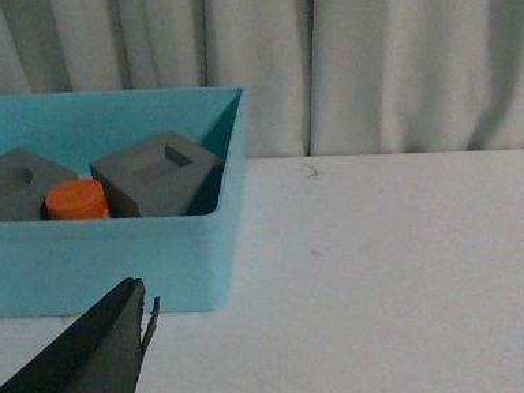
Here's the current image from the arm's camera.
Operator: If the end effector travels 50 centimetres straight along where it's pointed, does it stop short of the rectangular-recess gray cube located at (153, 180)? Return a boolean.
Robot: False
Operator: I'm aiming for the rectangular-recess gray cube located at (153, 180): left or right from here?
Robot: Left.
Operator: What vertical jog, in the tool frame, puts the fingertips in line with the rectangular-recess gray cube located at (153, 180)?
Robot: 17.9 centimetres down.
